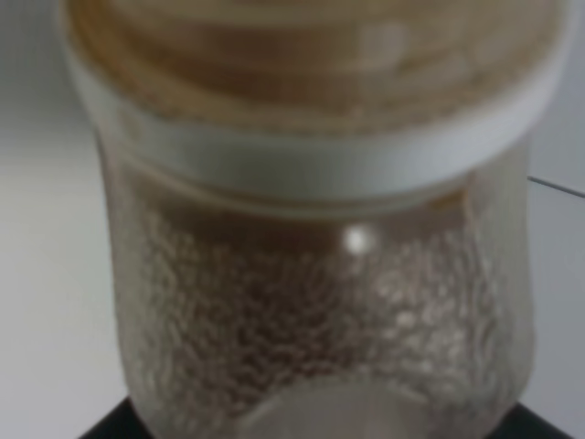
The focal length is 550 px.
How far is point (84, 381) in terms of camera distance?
240 millimetres

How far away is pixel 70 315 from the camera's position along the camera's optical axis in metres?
0.220

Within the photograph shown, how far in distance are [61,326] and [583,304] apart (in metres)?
0.289

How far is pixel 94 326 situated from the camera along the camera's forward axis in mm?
233

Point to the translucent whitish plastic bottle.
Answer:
(312,273)

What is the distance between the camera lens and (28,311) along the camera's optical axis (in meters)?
0.202

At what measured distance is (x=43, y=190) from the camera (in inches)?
7.44

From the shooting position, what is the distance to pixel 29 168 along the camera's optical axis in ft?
0.596

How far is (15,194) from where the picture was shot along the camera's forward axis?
0.592 ft

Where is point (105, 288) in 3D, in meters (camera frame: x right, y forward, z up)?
(-0.077, 0.230, -0.027)

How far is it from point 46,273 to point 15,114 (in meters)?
0.061

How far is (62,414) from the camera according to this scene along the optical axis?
235mm

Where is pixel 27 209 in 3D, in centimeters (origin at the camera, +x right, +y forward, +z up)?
(-8.8, 18.6, 0.4)
